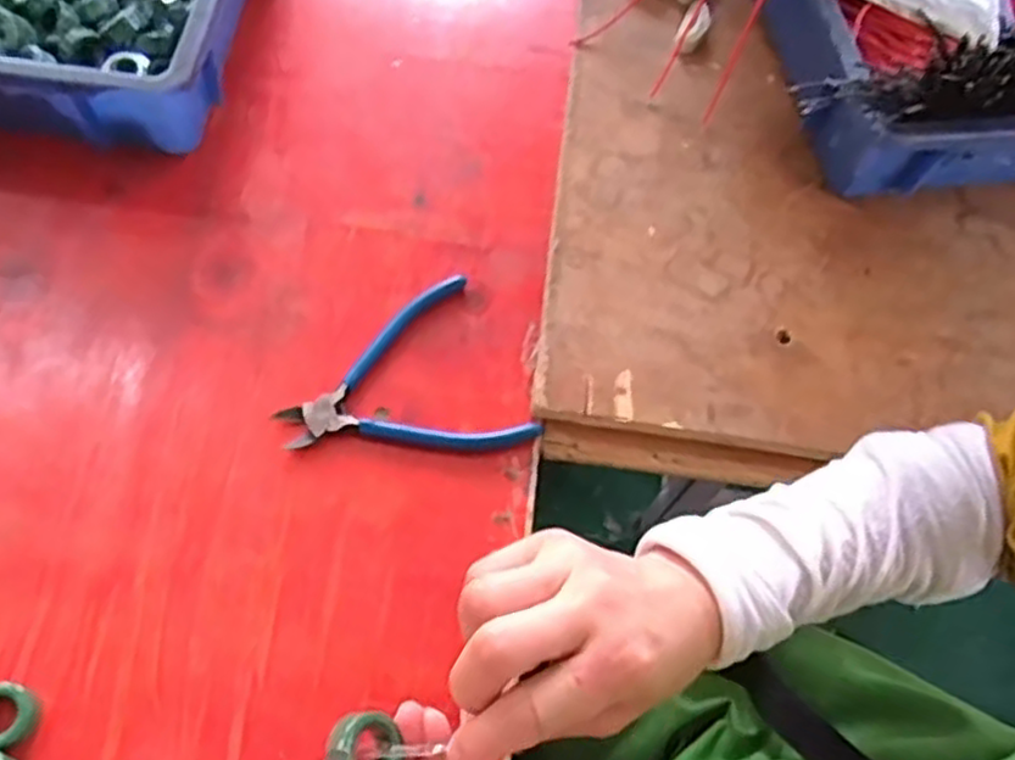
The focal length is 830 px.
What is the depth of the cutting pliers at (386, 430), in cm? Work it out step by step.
Edges: (274, 414), (541, 433)
Physical size across the view ≈ 16.0 cm
Size in pixels = √((541 − 274)² + (433 − 414)²) = 268 px
Depth = focal length × physical size / size in pixels = 830 × 16.0 / 268 = 49.6 cm
